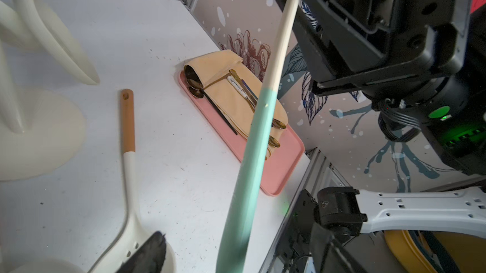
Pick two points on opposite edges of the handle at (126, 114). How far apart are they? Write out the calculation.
Real size: about 11.7 cm
Opposite edges: (126, 88), (128, 151)
Size in pixels = sqrt((128 - 126)^2 + (151 - 88)^2) = 63 px
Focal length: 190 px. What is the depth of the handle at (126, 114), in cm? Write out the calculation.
Distance from the camera = focal length * real size / size in pixels = 190 * 11.7 / 63 = 35.3 cm
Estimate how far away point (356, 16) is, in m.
0.126
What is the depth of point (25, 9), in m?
0.159
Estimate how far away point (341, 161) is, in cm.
67.4
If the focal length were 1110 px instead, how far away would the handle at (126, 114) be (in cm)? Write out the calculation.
Distance from the camera = focal length * real size / size in pixels = 1110 * 11.7 / 63 = 206.1 cm
